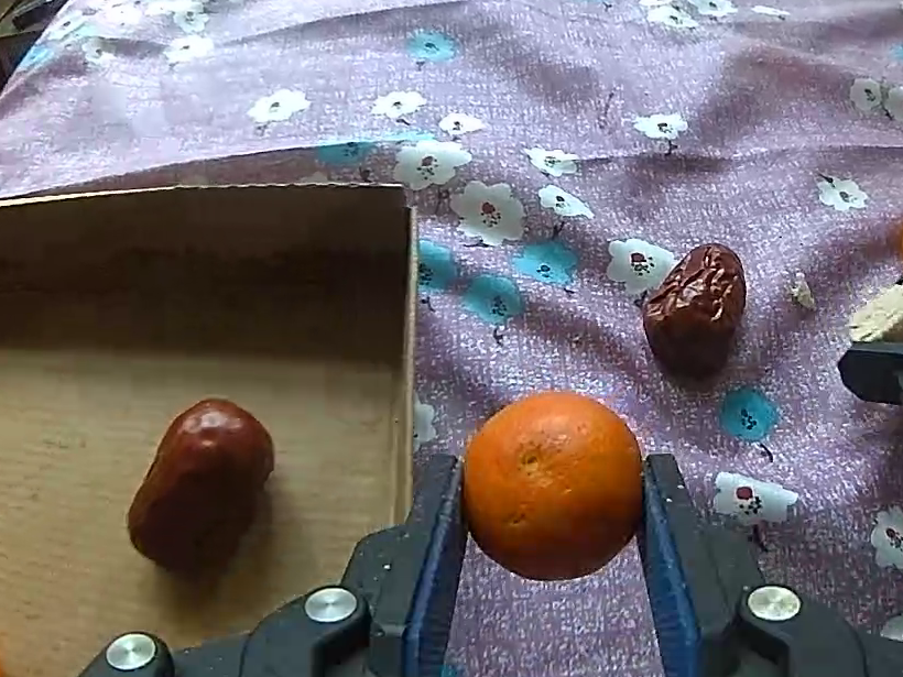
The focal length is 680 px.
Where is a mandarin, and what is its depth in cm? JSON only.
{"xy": [551, 471], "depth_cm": 11.0}
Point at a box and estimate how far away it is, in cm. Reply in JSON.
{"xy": [24, 352], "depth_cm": 18.3}
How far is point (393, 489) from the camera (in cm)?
17.5
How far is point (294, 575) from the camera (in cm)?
15.6
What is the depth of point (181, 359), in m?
0.190
